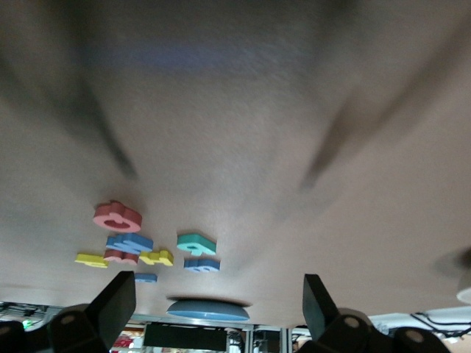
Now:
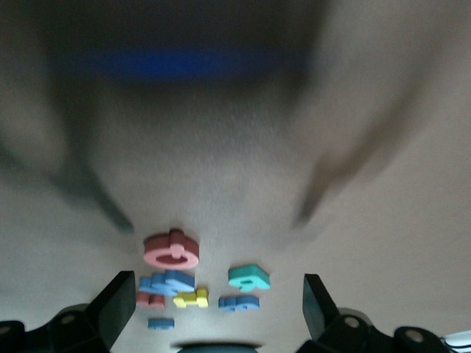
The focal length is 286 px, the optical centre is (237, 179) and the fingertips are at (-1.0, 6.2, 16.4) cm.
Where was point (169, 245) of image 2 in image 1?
[109, 213]
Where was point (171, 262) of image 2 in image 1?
[117, 227]
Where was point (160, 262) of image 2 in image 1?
[108, 225]
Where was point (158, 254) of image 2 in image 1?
[104, 219]
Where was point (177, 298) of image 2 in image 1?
[142, 257]
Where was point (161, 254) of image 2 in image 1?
[107, 219]
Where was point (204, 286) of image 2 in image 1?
[165, 248]
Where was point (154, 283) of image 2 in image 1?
[116, 242]
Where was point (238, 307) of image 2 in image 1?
[201, 269]
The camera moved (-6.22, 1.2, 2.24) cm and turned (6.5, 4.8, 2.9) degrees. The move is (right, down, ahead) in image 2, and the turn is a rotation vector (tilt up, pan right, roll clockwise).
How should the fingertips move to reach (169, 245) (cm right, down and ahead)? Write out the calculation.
In image 1: (109, 213)
Lens distortion: small
Without the rotation = (109, 213) rotated by (-6.5, -4.8, -2.9) degrees = (79, 256)
Parallax in x = 79 − 169 = -90 px
Pixels from centre = 79 − 237 = -158 px
Depth = (focal length × move right − pixels from centre × move ahead) ÷ parallax = (286 × (-6.22) − (-158) × 2.24) ÷ (-90) = (-1778.92 − (-353.92)) ÷ (-90) = -1425 ÷ (-90) = 15.8 cm
Right of the camera = (x − centre x) × depth ÷ focal length = (169 − 237) × 15.8 ÷ 286 = -3.8 cm
Down from the camera = (y − centre y) × depth ÷ focal length = (245 − 179) × 15.8 ÷ 286 = 3.6 cm
Offset = (right, down, depth) − fingertips = (-3.8, 3.6, 15.8) − (-1.0, 6.2, 16.4) = (-2.8, -2.6, -0.6) cm
Is that point where the fingertips would close? no
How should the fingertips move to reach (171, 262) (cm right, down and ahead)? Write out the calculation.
In image 1: (117, 227)
Lens distortion: small
Without the rotation = (117, 227) rotated by (-6.5, -4.8, -2.9) degrees = (87, 271)
Parallax in x = 87 − 171 = -84 px
Pixels from centre = 87 − 237 = -150 px
Depth = (focal length × move right − pixels from centre × move ahead) ÷ parallax = (286 × (-6.22) − (-150) × 2.24) ÷ (-84) = (-1778.92 − (-336)) ÷ (-84) = -1442.92 ÷ (-84) = 17.2 cm
Right of the camera = (x − centre x) × depth ÷ focal length = (171 − 237) × 17.2 ÷ 286 = -4.0 cm
Down from the camera = (y − centre y) × depth ÷ focal length = (262 − 179) × 17.2 ÷ 286 = 5.0 cm
Offset = (right, down, depth) − fingertips = (-4.0, 5.0, 17.2) − (-1.0, 6.2, 16.4) = (-3.0, -1.2, 0.8) cm
Is that point where the fingertips would close? maybe
